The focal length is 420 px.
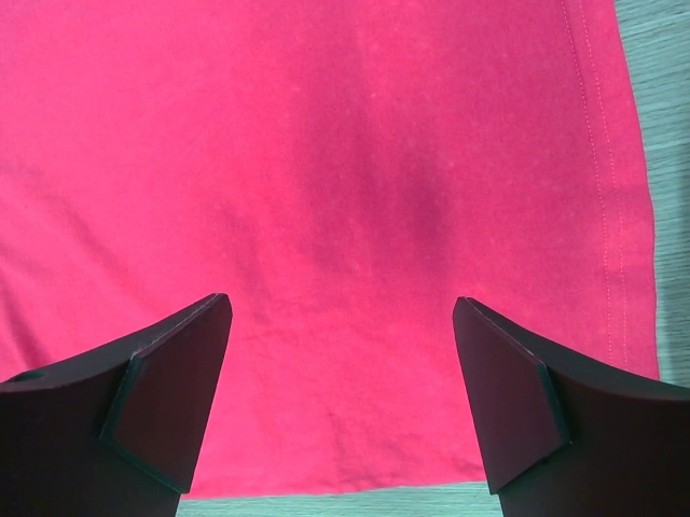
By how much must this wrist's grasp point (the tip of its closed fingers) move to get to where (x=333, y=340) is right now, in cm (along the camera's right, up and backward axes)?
(-0.5, -3.3, -10.8)

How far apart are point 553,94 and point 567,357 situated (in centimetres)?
15.9

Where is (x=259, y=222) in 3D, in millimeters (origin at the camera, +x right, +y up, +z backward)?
(-53, 21, -255)

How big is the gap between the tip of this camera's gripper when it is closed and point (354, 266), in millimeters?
97

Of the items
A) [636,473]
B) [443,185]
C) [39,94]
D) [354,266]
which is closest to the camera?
[636,473]

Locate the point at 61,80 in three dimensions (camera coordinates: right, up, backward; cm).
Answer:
(-18.3, 11.5, -26.9)

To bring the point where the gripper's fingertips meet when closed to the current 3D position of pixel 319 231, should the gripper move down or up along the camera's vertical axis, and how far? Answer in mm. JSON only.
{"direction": "up", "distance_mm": 34}

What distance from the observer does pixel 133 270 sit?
0.931 feet

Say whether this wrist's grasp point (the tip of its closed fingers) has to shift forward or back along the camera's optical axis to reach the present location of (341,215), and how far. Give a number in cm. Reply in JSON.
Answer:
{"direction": "forward", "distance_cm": 9.2}

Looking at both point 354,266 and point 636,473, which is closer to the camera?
point 636,473

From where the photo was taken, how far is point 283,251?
25.4 cm

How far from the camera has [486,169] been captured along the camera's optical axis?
0.218 m

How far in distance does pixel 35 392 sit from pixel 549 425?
0.291ft

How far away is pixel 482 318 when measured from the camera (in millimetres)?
124

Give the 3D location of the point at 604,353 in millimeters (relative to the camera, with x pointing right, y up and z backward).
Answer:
(136, -51, -221)

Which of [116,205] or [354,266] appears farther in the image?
[116,205]

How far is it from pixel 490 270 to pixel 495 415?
127 mm

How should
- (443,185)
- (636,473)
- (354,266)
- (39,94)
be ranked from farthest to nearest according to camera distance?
(39,94) > (354,266) > (443,185) > (636,473)

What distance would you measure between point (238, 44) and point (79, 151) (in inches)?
5.20

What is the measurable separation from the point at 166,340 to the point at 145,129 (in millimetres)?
206

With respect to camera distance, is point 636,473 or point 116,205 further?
point 116,205

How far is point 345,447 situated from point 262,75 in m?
0.232

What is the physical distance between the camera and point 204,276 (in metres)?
0.271

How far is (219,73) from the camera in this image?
0.797ft

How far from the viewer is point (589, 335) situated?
221 mm

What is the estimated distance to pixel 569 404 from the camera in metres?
0.075

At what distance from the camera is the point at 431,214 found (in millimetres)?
229
